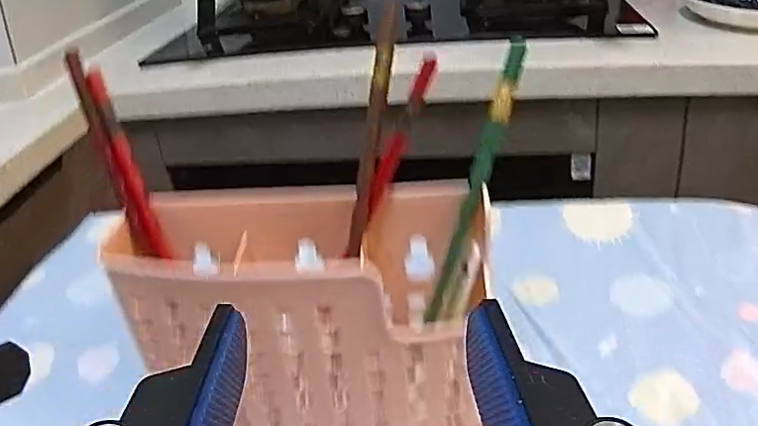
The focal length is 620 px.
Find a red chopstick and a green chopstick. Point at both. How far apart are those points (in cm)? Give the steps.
Red chopstick: pixel (426, 69), depth ≈ 28.9 cm
Green chopstick: pixel (491, 136), depth ≈ 29.3 cm
Difference across the image ≈ 4.5 cm
Depth difference = 29.3 − 28.9 = 0.4 cm
Distance = √(difference across the image² + depth difference²) = √(4.5² + 0.4²) = 4.5 cm
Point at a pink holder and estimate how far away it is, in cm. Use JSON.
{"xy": [349, 377], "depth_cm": 28.7}
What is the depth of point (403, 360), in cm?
27.9
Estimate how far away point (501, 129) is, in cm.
29.2
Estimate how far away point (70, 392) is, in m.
0.385
